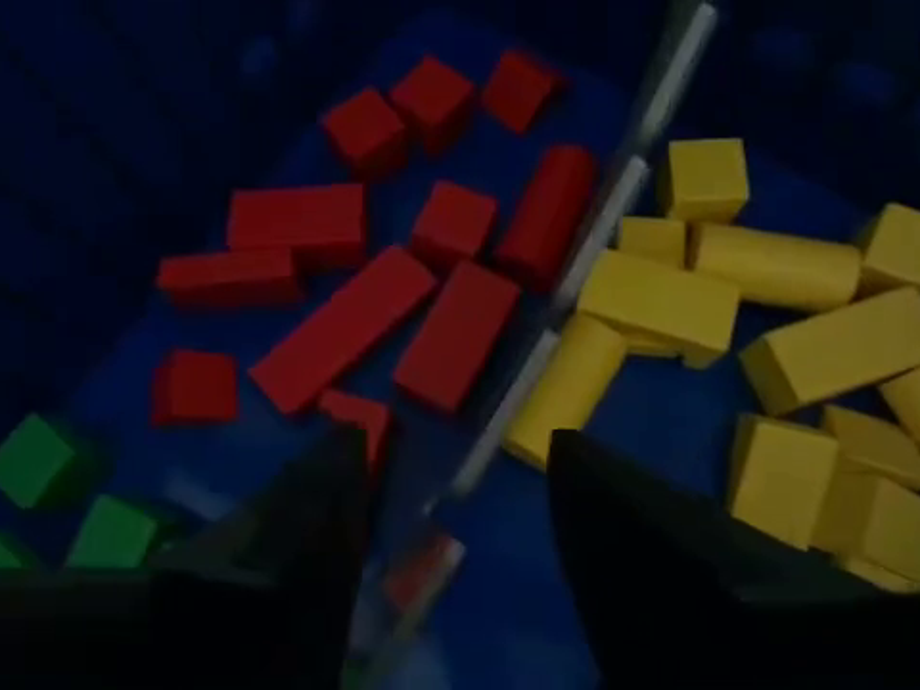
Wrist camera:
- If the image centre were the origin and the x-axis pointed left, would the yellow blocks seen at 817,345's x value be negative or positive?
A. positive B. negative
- B.
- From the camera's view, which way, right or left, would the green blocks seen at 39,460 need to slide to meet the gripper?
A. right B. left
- A.
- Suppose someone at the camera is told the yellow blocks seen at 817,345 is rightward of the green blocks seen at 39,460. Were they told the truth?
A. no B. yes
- B.
